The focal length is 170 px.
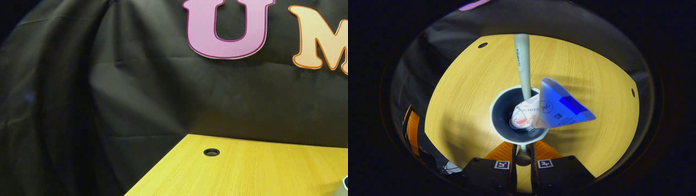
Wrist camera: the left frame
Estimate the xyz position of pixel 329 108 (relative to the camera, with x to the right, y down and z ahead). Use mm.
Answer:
(564, 4, 422)

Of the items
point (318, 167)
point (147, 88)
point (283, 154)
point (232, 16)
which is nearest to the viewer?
point (318, 167)

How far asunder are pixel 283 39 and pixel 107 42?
721mm

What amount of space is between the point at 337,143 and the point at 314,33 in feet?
1.727

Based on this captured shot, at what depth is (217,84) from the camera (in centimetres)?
58.4

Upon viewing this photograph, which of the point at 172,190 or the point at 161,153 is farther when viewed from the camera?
the point at 161,153

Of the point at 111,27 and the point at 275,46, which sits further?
the point at 111,27

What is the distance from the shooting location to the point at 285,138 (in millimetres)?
519

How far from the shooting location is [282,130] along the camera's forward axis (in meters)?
0.519

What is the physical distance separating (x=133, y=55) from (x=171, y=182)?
0.560m

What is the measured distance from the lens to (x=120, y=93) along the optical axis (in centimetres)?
71.8

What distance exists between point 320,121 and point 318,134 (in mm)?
63

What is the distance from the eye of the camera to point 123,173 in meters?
0.837

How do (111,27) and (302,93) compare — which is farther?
(111,27)

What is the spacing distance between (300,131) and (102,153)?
96.1 cm

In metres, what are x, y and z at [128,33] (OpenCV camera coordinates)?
(-0.216, -0.327, 0.668)

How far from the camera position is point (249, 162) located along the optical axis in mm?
425

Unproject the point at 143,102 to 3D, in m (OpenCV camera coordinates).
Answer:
(-0.126, 0.018, 0.693)

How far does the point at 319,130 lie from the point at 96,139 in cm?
103.8

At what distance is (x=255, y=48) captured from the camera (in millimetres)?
515

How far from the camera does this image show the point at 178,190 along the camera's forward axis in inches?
13.17

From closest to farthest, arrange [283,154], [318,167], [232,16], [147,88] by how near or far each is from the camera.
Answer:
[318,167] → [283,154] → [232,16] → [147,88]

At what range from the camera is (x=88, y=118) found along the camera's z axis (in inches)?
29.87
